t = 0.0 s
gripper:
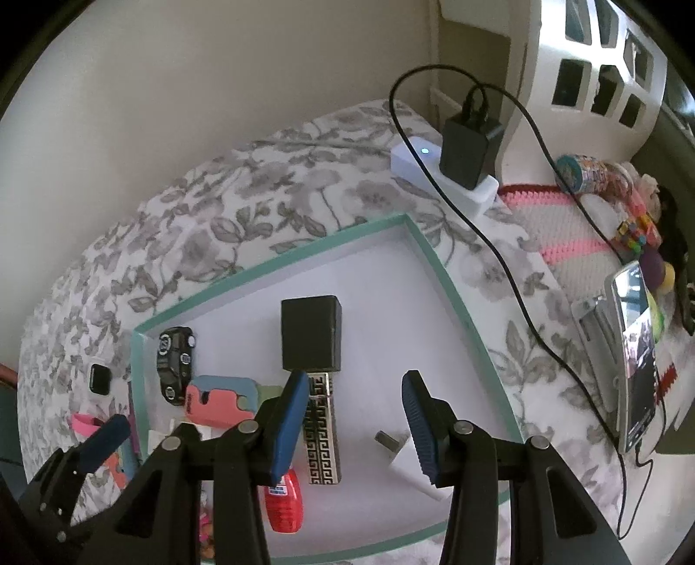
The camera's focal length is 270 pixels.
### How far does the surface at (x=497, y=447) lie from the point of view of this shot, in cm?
6.6 cm.

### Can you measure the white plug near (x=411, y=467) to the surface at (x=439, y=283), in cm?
Looks like 13.4 cm.

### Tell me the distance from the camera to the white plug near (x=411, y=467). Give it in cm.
It's 12.7 cm away.

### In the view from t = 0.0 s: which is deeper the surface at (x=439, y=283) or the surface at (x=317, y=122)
The surface at (x=317, y=122), by depth.

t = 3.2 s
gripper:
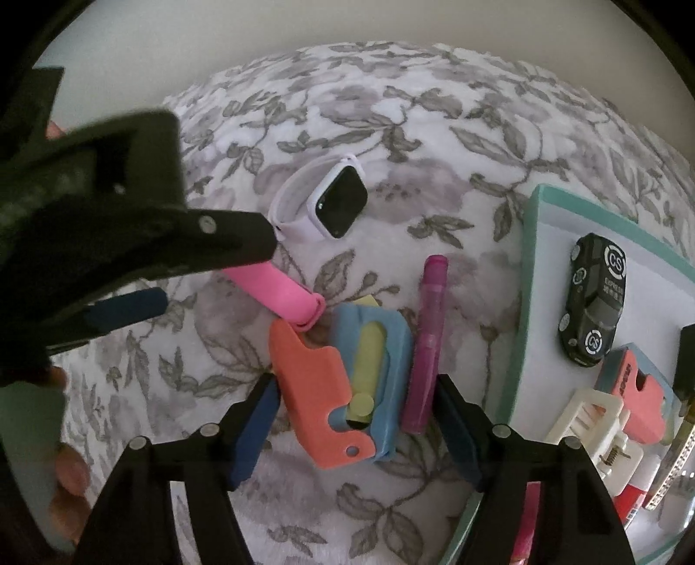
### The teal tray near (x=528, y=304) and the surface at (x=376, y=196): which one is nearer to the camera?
The teal tray near (x=528, y=304), I think.

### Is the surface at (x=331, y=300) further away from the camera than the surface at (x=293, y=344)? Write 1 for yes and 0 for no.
1

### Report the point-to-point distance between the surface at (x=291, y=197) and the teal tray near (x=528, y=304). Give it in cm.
That's roughly 14.7 cm.

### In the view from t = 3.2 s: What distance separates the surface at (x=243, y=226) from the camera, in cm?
Approximately 7.7 cm.

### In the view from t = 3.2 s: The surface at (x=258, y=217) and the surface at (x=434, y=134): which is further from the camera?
The more distant is the surface at (x=434, y=134).

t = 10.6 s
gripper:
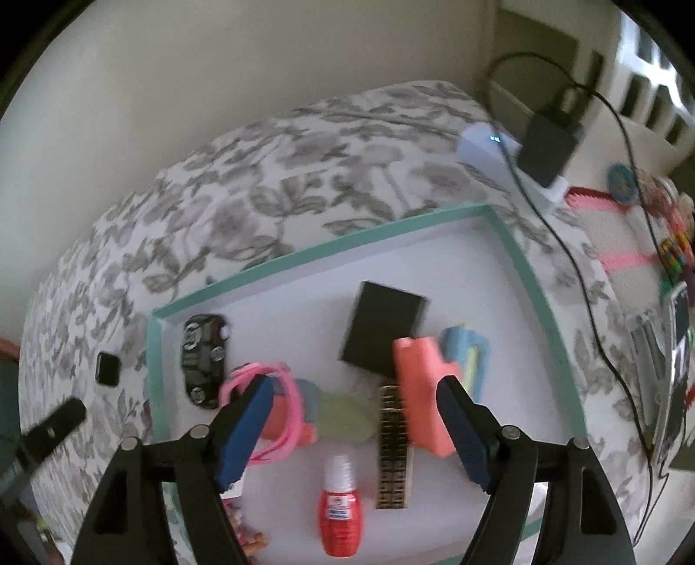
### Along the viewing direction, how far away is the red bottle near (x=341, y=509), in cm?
About 12.5 cm from the camera.

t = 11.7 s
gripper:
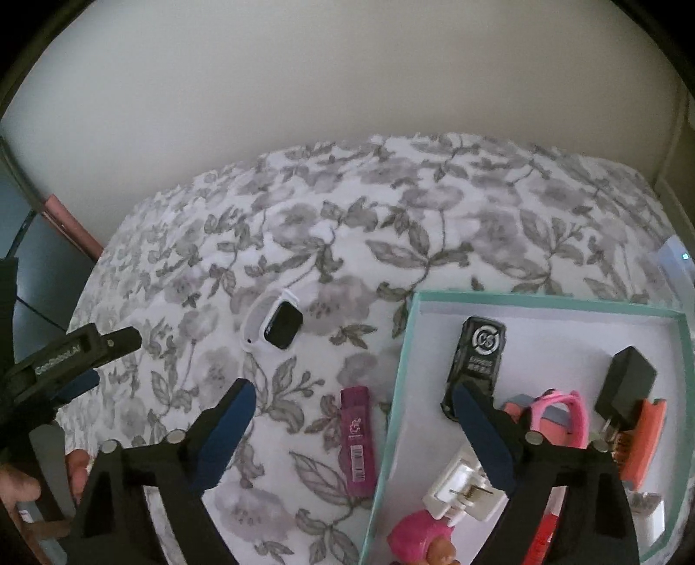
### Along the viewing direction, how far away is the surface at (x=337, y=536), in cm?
Its depth is about 14.0 cm.

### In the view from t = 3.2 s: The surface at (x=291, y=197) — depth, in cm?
The depth is 15.8 cm.

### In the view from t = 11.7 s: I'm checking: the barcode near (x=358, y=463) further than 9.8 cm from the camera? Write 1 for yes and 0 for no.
1

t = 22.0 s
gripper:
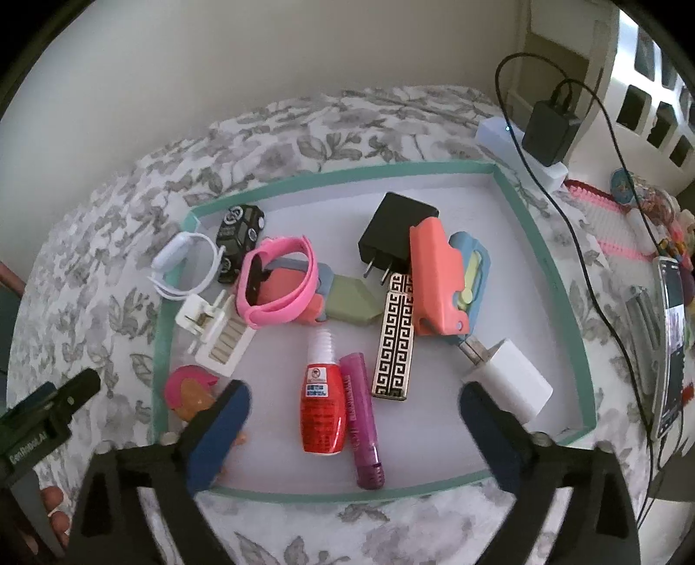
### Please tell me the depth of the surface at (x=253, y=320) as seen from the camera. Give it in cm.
The camera is 14.8 cm from the surface at (x=253, y=320).

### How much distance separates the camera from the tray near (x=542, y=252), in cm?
Its depth is about 16.1 cm.

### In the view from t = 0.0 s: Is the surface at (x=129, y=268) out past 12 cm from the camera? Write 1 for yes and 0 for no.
1

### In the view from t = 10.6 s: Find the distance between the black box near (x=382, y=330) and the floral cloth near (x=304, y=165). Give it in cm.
Straight line: 20.0 cm.

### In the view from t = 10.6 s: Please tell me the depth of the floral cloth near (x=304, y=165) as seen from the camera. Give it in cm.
It's about 25.0 cm away.

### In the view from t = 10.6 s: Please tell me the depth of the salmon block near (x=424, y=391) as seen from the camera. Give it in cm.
Around 12.4 cm.

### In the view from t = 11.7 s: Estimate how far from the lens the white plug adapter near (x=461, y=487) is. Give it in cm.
I'd estimate 10.6 cm.

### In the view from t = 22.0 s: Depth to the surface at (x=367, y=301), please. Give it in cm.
It's roughly 16.8 cm from the lens.

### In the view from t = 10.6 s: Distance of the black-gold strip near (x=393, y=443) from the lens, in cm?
Maybe 13.9 cm.

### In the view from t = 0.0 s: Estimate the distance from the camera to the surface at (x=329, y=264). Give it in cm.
That's 23.1 cm.

